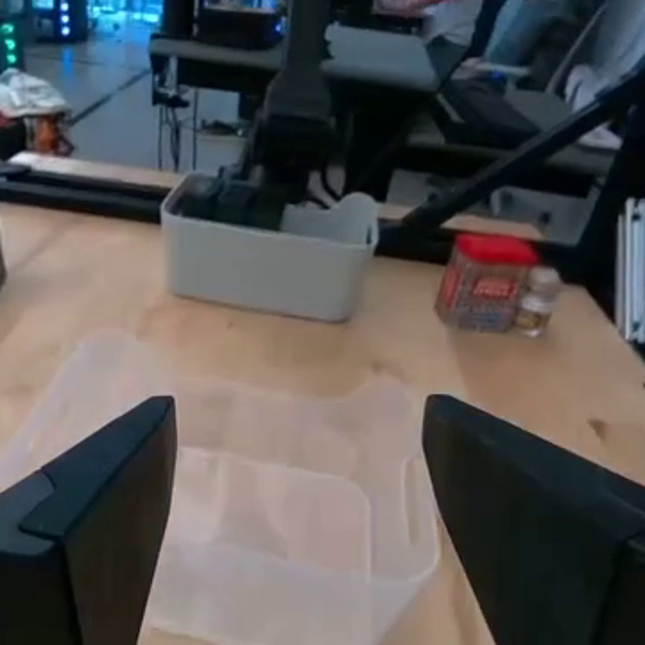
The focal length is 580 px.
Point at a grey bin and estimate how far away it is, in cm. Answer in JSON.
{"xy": [285, 271], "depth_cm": 51.1}
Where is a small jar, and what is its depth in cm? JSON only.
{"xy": [536, 303], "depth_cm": 53.8}
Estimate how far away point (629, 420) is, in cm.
46.2
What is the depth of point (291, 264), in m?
0.506
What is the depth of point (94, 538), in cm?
6.8
